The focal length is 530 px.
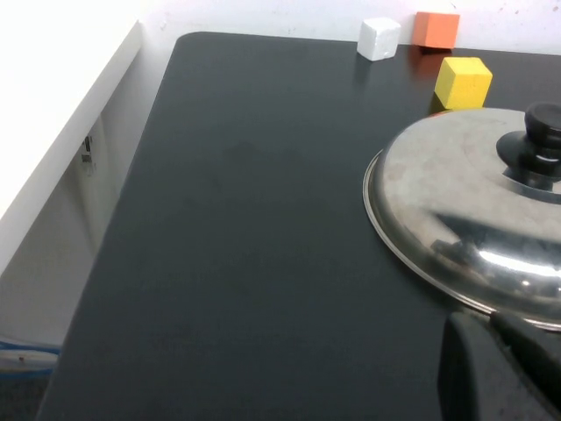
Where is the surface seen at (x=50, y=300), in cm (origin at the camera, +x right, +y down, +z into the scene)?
(-29.6, 10.8, 69.6)

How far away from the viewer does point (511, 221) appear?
0.306 m

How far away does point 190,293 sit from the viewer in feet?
0.986

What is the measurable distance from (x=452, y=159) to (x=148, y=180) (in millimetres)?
211

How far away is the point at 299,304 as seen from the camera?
0.298 m

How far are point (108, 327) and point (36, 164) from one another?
0.567ft

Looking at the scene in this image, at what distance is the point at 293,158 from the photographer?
41.4 centimetres

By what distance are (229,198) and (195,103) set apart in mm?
141

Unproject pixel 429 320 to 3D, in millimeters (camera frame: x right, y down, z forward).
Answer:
(85, 57, 296)

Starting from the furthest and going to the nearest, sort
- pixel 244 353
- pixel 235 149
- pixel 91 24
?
1. pixel 91 24
2. pixel 235 149
3. pixel 244 353

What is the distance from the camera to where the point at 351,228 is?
13.89 inches

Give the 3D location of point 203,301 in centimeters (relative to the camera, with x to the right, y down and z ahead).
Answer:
(-4.1, 4.7, 29.6)

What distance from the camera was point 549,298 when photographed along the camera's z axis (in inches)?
11.58

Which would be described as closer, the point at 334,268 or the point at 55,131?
the point at 334,268

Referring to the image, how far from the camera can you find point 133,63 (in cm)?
65.3

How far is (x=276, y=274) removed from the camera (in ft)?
1.037

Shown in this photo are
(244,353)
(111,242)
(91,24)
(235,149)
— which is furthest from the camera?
(91,24)

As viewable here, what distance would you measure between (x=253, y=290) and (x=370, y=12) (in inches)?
16.54

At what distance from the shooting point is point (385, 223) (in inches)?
13.91

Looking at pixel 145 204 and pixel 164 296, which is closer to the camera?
pixel 164 296

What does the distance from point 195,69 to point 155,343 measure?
0.328m

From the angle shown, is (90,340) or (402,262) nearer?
(90,340)

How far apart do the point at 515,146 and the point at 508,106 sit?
0.580ft
